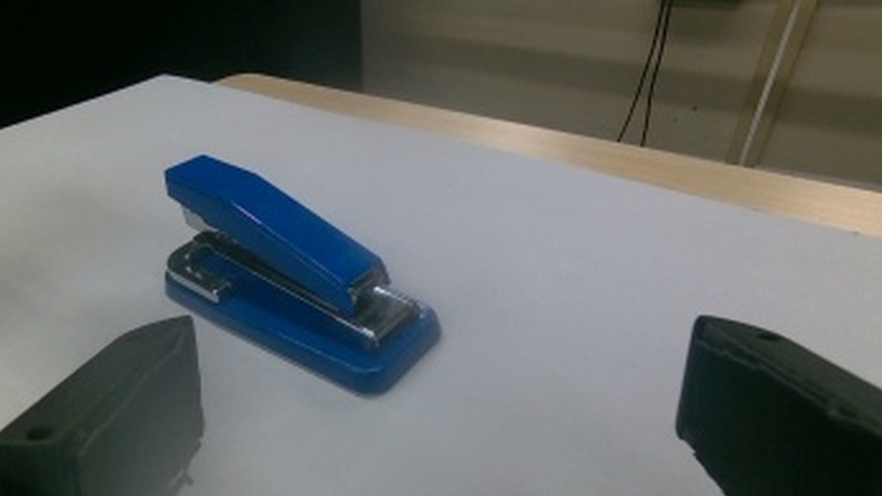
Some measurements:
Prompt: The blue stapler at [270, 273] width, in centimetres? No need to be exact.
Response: Approximately 6 centimetres

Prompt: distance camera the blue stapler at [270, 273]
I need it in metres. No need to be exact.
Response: Approximately 0.23 metres

